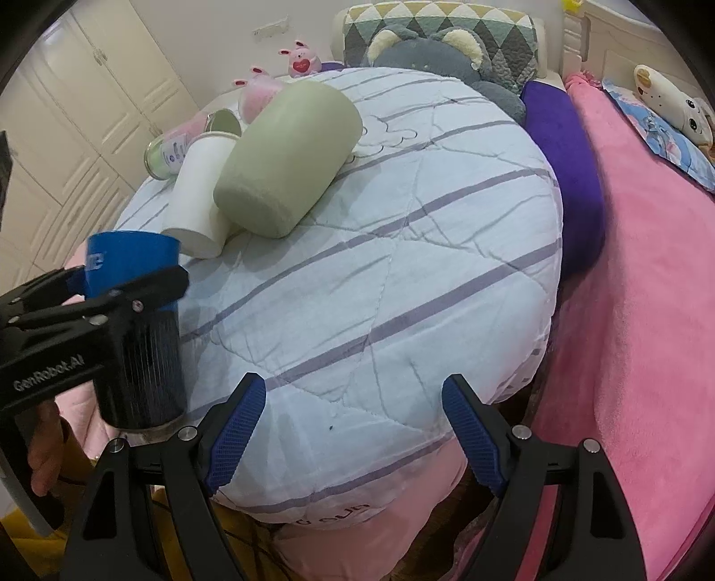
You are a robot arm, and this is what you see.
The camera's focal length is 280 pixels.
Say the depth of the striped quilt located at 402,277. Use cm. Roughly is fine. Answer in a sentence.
The estimated depth of the striped quilt located at 402,277 from the camera is 15 cm.
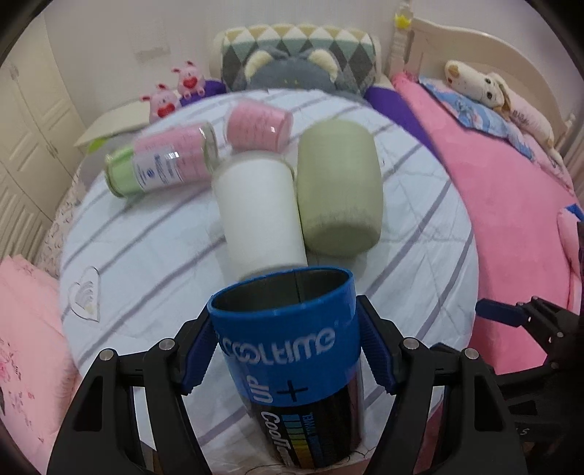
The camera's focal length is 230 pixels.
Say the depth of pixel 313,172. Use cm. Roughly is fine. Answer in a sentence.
The estimated depth of pixel 313,172 from the camera is 17 cm.
